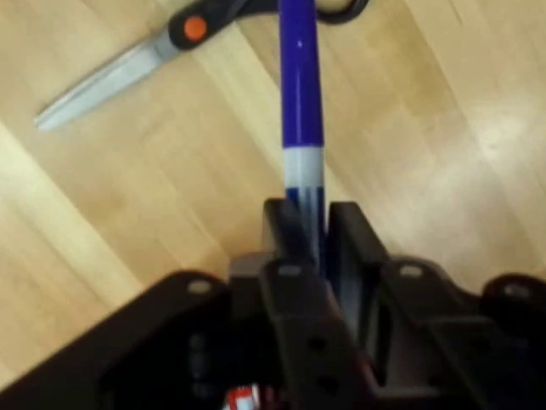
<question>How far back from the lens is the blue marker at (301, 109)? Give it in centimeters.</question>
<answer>Around 16.5 centimeters</answer>
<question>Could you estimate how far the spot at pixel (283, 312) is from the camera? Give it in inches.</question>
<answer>Around 4.3 inches</answer>
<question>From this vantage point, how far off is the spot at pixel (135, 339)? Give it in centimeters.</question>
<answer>Around 10.2 centimeters</answer>
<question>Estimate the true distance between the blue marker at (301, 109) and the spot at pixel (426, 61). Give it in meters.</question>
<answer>Around 0.203 meters</answer>
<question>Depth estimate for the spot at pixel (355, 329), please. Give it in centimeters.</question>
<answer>Around 14.7 centimeters</answer>
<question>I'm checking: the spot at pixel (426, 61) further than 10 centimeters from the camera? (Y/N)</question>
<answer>Y</answer>
